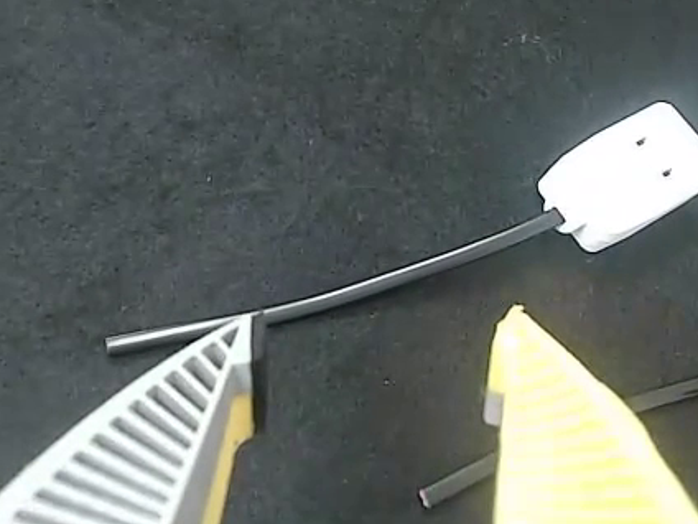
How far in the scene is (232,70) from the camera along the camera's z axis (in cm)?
22.6

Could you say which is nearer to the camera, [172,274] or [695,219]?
[172,274]

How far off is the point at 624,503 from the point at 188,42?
0.611ft

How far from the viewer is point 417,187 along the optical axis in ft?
0.740

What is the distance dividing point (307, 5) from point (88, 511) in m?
0.194

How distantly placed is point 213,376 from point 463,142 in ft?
0.486

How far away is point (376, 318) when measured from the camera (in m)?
0.208

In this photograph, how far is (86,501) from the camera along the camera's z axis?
0.278 ft

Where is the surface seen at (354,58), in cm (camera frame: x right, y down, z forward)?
(0.2, -6.5, 23.8)

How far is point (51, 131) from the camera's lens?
0.206 meters

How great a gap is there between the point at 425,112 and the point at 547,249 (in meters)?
0.056

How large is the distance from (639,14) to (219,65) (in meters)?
0.154

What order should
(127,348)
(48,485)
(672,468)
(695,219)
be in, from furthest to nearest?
1. (695,219)
2. (672,468)
3. (127,348)
4. (48,485)

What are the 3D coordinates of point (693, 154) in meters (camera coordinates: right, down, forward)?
(0.101, -0.032, 0.228)

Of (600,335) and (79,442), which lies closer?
(79,442)

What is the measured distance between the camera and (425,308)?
21.2 centimetres

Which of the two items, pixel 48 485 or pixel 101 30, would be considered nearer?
pixel 48 485

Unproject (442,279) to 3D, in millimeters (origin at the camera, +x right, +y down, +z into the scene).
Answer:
(26, 5, 217)

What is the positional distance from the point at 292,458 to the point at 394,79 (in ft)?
0.397

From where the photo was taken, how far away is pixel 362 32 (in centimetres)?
24.2

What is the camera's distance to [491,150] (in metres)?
0.237

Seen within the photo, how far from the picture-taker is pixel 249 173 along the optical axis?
21.5 centimetres

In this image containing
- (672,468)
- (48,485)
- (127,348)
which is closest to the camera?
(48,485)
